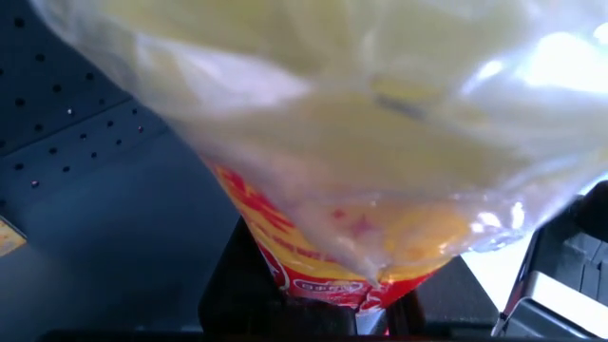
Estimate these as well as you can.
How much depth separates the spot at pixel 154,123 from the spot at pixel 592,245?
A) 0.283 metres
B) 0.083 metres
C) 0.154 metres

C) 0.154 metres

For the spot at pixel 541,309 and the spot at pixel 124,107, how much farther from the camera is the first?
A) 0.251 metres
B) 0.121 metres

B) 0.121 metres

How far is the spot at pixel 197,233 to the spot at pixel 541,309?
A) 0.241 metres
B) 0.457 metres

B) 0.457 metres

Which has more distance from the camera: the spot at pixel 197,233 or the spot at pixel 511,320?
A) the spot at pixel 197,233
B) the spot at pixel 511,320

B) the spot at pixel 511,320

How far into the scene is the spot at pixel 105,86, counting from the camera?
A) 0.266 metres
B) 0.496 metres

A) 0.266 metres

